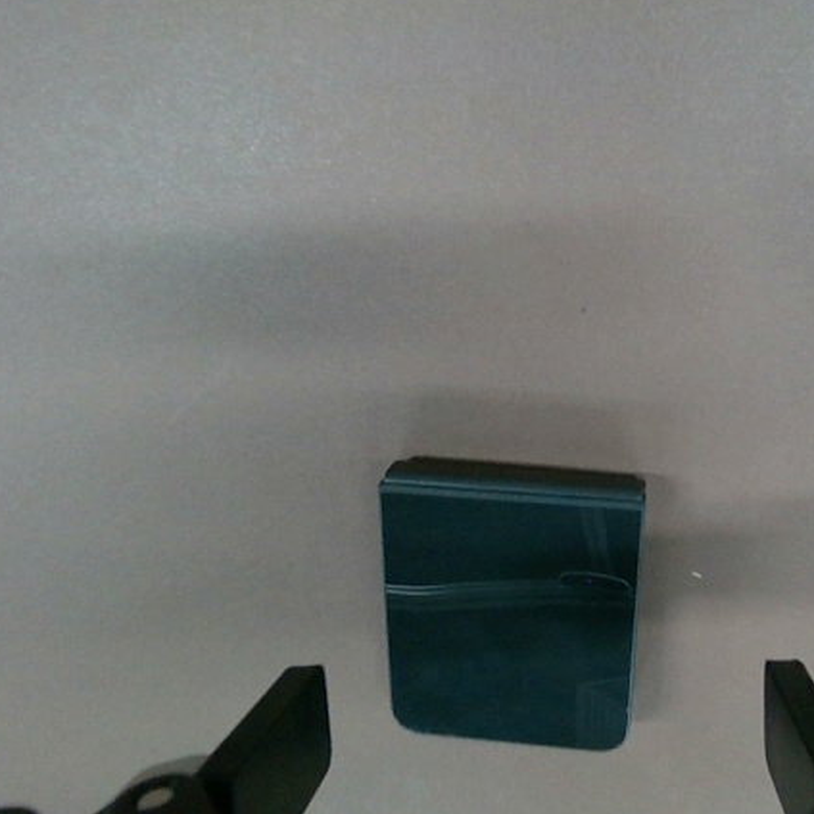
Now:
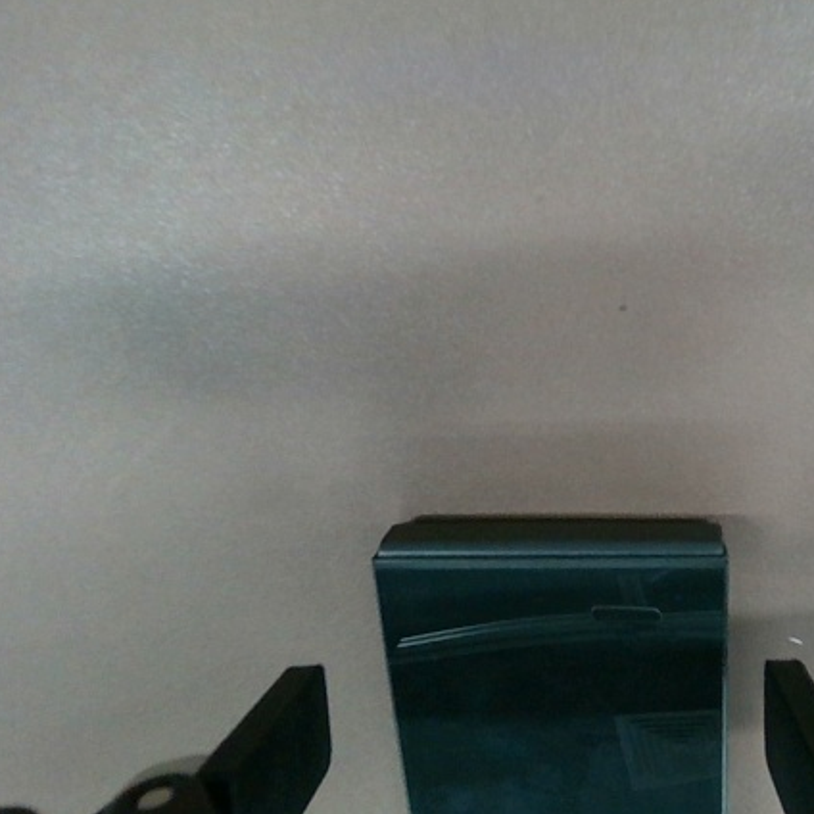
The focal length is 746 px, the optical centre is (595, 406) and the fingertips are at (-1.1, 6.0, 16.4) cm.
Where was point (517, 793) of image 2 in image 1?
[474, 673]
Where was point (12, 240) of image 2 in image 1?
[104, 206]
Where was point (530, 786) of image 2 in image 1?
[484, 667]
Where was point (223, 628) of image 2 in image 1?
[253, 533]
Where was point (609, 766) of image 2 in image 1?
[546, 657]
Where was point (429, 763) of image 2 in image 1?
[408, 646]
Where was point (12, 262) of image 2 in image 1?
[106, 225]
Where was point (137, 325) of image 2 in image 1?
[206, 284]
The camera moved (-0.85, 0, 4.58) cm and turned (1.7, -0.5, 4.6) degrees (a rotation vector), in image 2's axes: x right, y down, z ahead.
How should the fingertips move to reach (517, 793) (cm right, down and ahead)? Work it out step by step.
Same point in image 1: (474, 673)
Lens distortion: small
Corrected for the turn = (474, 673) rotated by (-1.7, 0.5, -4.6) degrees = (502, 707)
Shift in y = 707 − 793 = -86 px
Pixels from centre = 707 − 406 = 301 px
Depth = (focal length × move down − pixels from centre × move ahead) / shift = (746 × 0 − 301 × 4.58) / (-86) = (0 − 1378.58) / (-86) = -1378.58 / (-86) = 16.0 cm
Right of the camera = (x − centre x) × depth / focal length = (517 − 595) × 16.0 / 746 = -1.7 cm
Down from the camera = (y − centre y) × depth / focal length = (793 − 406) × 16.0 / 746 = 8.3 cm
Offset = (right, down, depth) − fingertips = (-1.7, 8.3, 16.0) − (-1.1, 6.0, 16.4) = (-0.6, 2.3, -0.4) cm
Between the fingers? no
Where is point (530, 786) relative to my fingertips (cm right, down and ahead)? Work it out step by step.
Same point in image 1: (484, 667)
Lens distortion: small
Corrected for the turn = (484, 667) rotated by (-1.7, 0.5, -4.6) degrees = (512, 700)
Shift in y = 700 − 786 = -86 px
Pixels from centre = 700 − 406 = 294 px
Depth = (focal length × move down − pixels from centre × move ahead) / shift = (746 × 0 − 294 × 4.58) / (-86) = (0 − 1346.52) / (-86) = -1346.52 / (-86) = 15.7 cm
Right of the camera = (x − centre x) × depth / focal length = (530 − 595) × 15.7 / 746 = -1.4 cm
Down from the camera = (y − centre y) × depth / focal length = (786 − 406) × 15.7 / 746 = 8.0 cm
Offset = (right, down, depth) − fingertips = (-1.4, 8.0, 15.7) − (-1.1, 6.0, 16.4) = (-0.3, 2.0, -0.7) cm
Between the fingers? no
